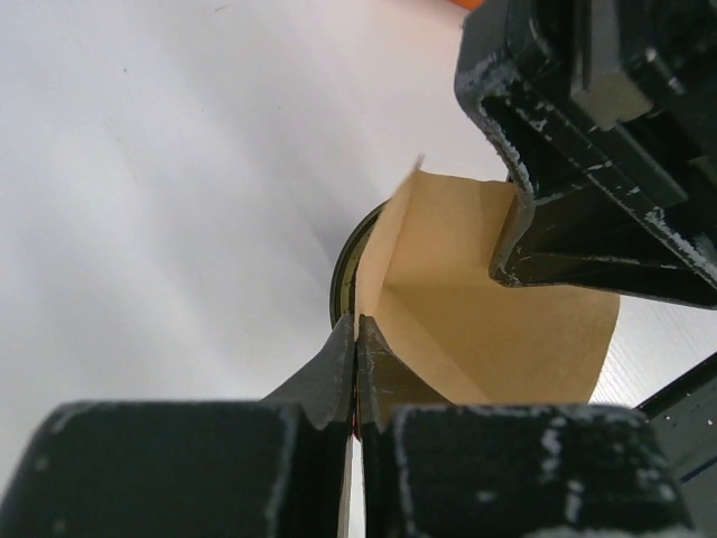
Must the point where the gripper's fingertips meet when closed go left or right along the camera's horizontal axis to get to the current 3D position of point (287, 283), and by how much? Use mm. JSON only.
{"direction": "left", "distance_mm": 66}

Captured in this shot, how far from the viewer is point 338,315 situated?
7.58 inches

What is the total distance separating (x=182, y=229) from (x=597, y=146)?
0.379 meters

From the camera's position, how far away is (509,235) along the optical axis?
15.1 centimetres

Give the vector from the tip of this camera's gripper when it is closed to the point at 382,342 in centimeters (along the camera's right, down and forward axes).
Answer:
(0.7, 0.1, -3.5)

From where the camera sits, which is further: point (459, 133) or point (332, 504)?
point (459, 133)

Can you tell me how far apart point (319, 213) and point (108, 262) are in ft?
0.647

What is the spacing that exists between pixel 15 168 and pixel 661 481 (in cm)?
51.4

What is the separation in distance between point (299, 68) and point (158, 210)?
18.5 centimetres

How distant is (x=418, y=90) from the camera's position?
0.408 metres

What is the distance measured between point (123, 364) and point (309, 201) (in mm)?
222

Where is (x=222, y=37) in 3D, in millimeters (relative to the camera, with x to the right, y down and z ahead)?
(-132, -222, 410)

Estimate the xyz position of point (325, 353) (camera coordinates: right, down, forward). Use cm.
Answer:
(-0.9, 2.0, 10.8)

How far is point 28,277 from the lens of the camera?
1.288 feet

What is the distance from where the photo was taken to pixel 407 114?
407 mm

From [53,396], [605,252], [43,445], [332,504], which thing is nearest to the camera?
[43,445]

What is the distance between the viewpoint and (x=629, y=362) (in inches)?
15.52

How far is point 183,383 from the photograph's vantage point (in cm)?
38.8

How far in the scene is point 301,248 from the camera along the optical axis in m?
0.397

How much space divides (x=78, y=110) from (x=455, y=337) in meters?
0.413

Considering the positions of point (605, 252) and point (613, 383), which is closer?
point (605, 252)

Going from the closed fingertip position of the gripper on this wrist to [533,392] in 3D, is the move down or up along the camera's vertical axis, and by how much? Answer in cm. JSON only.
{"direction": "down", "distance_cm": 3.2}

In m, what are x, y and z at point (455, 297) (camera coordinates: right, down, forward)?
(0.041, 0.011, 0.193)

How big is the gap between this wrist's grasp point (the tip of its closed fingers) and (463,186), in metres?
0.060

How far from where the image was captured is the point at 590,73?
64mm

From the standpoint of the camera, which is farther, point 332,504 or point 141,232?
point 141,232

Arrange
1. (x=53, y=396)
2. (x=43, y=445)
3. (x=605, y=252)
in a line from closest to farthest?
(x=43, y=445)
(x=605, y=252)
(x=53, y=396)
